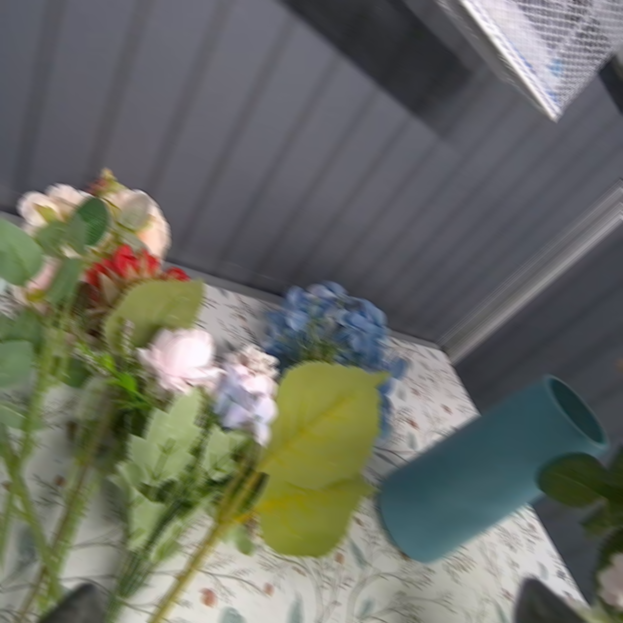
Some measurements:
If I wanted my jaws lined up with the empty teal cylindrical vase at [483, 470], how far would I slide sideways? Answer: 16.3cm to the right
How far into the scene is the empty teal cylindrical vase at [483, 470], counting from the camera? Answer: 37.6cm
